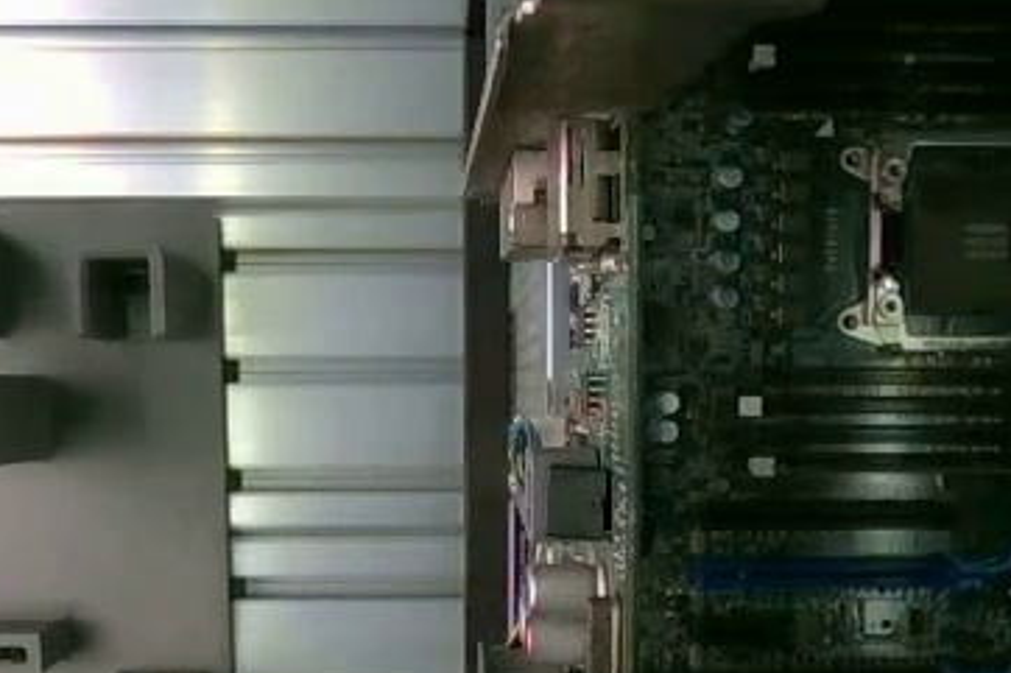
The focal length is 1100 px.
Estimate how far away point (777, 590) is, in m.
0.387
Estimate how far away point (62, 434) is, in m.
0.394
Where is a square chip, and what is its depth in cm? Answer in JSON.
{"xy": [987, 210], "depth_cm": 37.9}
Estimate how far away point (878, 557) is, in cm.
38.6
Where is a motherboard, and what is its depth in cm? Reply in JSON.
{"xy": [967, 370], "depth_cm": 38.3}
